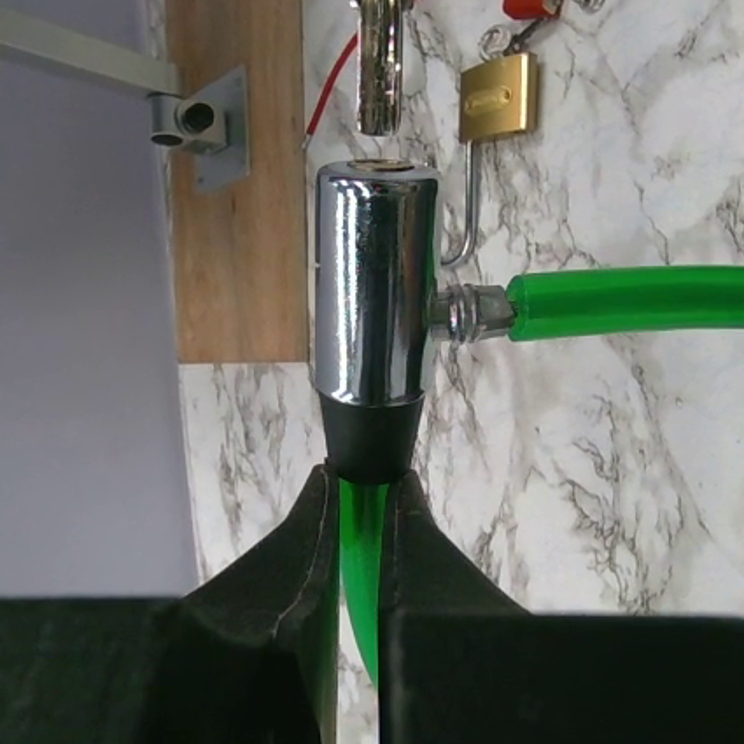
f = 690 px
What's the real length of the chrome cylinder at column 379, row 221, longest dimension? [inches] Return JSON.
Answer: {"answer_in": 1.6}
Measure the straight-line distance from the brass padlock at column 498, row 93 to the chrome cylinder at column 379, row 221. [inches] Return JSON.
Answer: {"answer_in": 14.2}
Before I pick it up, is the chrome cylinder at column 379, row 221 wider than 2 inches? Return JSON.
Answer: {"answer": false}
the brass padlock vs the chrome cylinder at column 379, row 221, which is further away
Return JSON.
Answer: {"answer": "brass padlock"}
